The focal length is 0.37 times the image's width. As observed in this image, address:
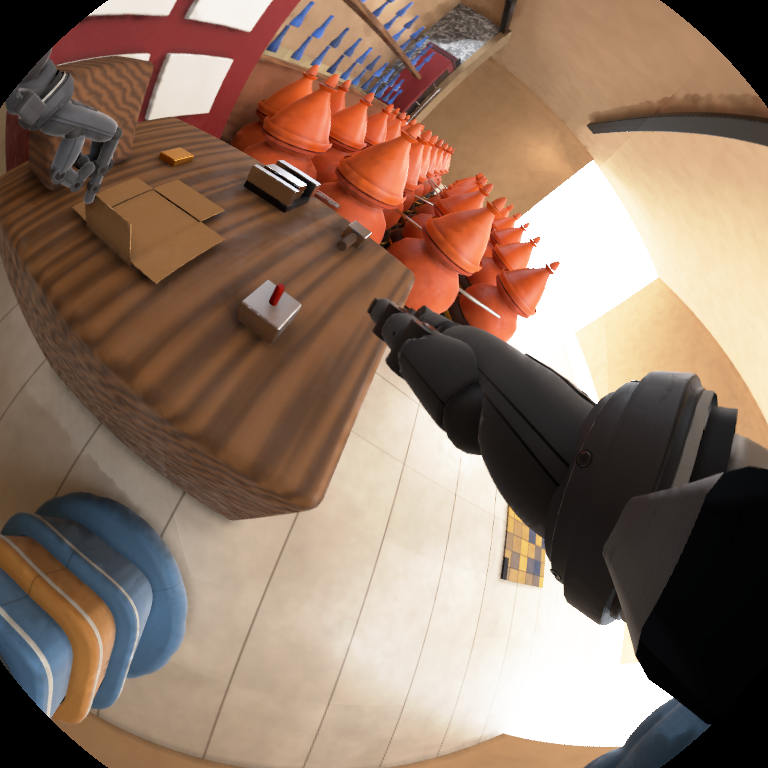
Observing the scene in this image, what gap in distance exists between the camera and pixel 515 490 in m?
0.062

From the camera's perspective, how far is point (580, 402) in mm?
63

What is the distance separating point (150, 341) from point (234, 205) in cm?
32.7

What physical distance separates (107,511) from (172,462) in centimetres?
39.3

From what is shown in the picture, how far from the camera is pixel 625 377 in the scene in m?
5.907

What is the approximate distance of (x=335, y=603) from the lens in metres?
0.858

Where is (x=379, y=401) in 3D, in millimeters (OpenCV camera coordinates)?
(-23, 91, 1477)

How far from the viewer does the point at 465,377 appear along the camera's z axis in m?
0.089

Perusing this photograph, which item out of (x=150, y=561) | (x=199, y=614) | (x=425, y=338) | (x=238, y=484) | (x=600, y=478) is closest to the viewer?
(x=600, y=478)

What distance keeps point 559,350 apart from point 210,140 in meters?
6.188

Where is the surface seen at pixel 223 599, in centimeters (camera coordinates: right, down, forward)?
(-53.1, 71.3, 64.6)

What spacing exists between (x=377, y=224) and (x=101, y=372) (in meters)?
1.521

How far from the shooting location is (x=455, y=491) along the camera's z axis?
4.962ft

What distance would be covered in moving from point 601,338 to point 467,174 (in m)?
6.549

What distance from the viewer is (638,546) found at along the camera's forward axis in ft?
0.051

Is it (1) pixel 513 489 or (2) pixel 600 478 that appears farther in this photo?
(1) pixel 513 489

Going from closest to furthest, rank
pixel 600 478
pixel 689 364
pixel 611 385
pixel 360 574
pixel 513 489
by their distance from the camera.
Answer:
1. pixel 600 478
2. pixel 513 489
3. pixel 360 574
4. pixel 689 364
5. pixel 611 385

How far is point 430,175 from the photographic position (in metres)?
2.561

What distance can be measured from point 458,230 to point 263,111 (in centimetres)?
150.3

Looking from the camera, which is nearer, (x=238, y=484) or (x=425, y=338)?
(x=425, y=338)

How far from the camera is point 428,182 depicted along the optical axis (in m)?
3.137

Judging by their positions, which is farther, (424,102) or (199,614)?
(424,102)

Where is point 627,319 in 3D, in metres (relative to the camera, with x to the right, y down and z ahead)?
(7.810, -2.069, 6.632)
